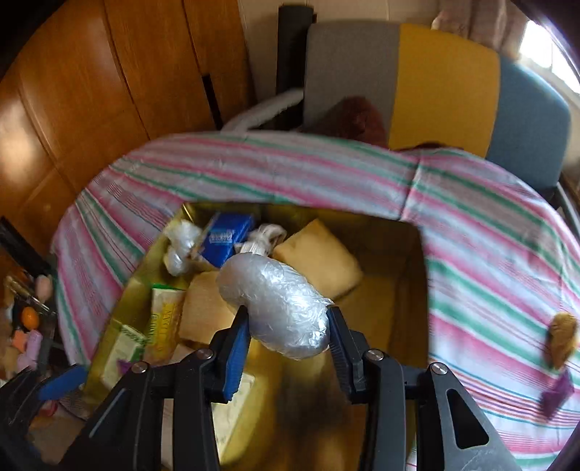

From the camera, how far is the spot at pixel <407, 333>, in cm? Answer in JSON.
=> {"answer_cm": 16.6}
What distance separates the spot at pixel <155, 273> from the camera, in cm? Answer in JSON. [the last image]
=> {"answer_cm": 22.5}
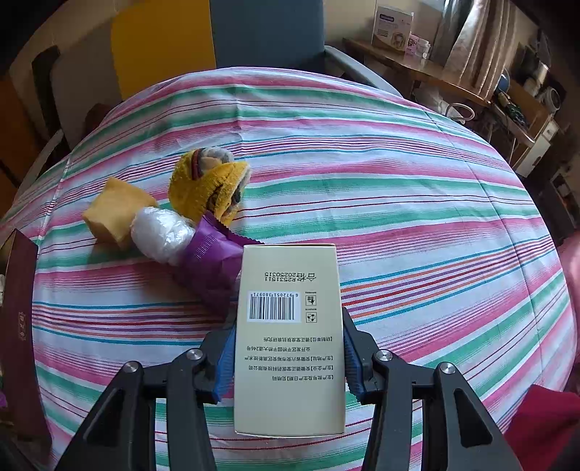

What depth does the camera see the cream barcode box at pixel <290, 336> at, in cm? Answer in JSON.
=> {"answer_cm": 9.4}
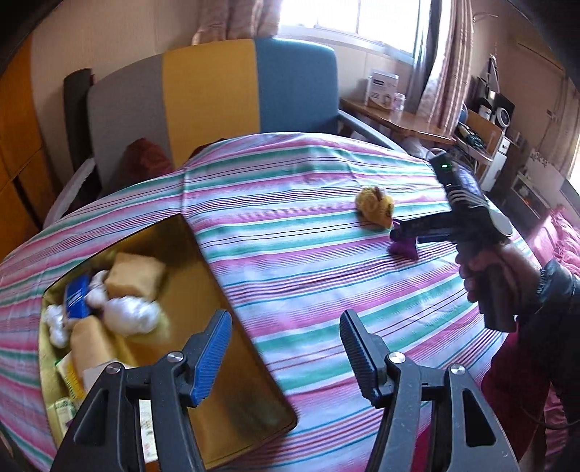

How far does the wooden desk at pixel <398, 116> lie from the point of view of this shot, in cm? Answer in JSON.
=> {"answer_cm": 93.3}
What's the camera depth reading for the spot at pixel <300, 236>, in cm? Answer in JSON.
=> {"answer_cm": 33.1}
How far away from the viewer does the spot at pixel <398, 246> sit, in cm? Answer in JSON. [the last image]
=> {"answer_cm": 31.9}
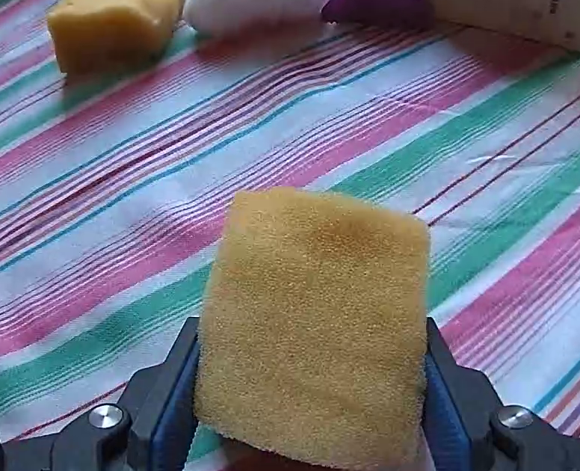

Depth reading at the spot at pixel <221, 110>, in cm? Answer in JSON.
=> {"answer_cm": 20.4}
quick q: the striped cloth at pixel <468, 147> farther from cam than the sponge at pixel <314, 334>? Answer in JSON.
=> {"answer": true}
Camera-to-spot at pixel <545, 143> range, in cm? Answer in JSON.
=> {"answer_cm": 17.1}
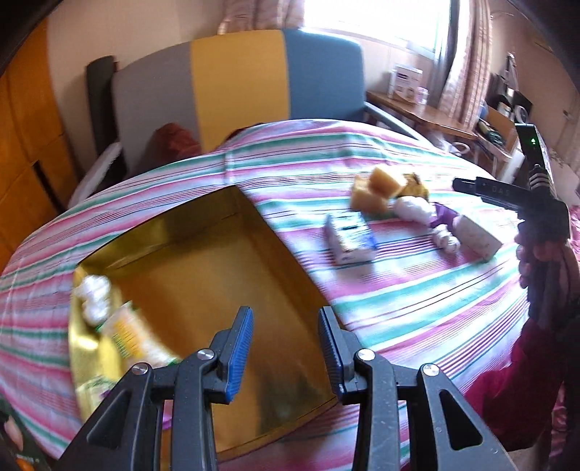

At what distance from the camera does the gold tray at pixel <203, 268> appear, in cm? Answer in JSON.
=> {"answer_cm": 27.0}
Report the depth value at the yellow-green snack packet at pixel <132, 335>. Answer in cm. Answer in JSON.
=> {"answer_cm": 18.2}
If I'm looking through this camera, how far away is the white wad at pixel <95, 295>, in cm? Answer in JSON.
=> {"answer_cm": 20.6}
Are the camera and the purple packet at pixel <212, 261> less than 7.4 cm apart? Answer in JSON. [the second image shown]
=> {"answer": false}
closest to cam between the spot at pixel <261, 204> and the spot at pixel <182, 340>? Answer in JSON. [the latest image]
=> {"answer": "spot at pixel <182, 340>"}
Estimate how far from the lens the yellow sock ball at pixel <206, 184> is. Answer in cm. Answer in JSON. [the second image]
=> {"answer_cm": 15.4}
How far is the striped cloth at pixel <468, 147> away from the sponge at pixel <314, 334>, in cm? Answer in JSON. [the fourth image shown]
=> {"answer_cm": 11.9}
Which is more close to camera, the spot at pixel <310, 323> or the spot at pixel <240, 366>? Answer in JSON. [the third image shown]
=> {"answer": "spot at pixel <240, 366>"}
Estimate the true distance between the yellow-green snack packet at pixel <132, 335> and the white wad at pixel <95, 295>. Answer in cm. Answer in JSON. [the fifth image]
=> {"answer_cm": 9.4}
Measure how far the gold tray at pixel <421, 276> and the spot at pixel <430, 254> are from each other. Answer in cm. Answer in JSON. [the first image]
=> {"answer_cm": 7.2}
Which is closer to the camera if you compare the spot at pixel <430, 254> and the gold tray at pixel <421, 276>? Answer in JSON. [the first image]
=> {"answer": "gold tray at pixel <421, 276>"}
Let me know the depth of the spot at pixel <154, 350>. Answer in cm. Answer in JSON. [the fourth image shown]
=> {"answer_cm": 14.9}
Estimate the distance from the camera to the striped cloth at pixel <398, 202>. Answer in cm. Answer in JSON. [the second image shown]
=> {"answer_cm": 19.7}
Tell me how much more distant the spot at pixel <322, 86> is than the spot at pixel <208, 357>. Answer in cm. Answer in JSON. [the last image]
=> {"answer_cm": 67.7}
